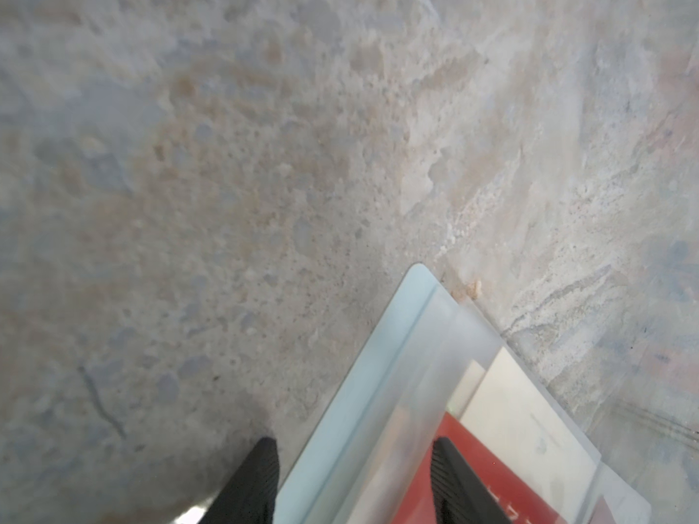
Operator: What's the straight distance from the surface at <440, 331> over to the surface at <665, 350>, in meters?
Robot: Roughly 0.368 meters in a straight line.
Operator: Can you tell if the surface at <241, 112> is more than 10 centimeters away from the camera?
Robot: no
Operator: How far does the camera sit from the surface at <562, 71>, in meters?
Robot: Estimated at 0.150 meters.
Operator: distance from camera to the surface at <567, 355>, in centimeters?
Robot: Depth: 20.2 centimeters.
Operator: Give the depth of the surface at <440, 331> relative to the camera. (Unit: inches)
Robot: Close to 5.1 inches.
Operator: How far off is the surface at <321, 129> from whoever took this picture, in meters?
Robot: That's 0.091 meters.
